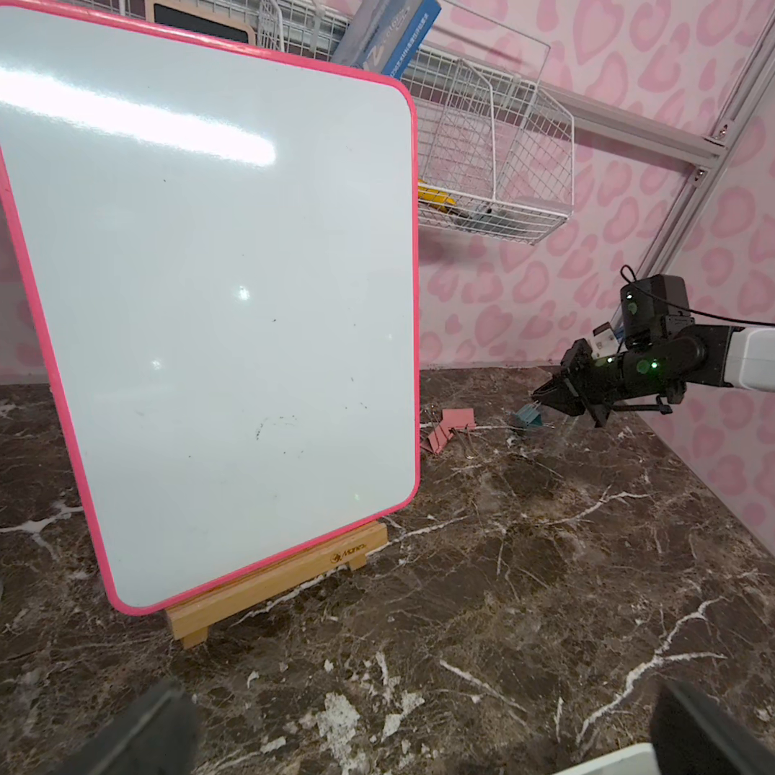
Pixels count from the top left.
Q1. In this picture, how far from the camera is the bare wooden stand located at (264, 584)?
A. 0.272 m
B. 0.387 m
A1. B

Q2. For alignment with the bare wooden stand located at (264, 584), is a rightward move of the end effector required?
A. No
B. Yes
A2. A

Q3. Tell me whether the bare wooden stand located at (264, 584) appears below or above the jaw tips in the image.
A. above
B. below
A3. A

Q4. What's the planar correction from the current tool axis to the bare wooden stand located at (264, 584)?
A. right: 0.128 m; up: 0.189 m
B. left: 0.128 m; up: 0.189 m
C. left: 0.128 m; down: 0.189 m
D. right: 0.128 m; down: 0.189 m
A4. C

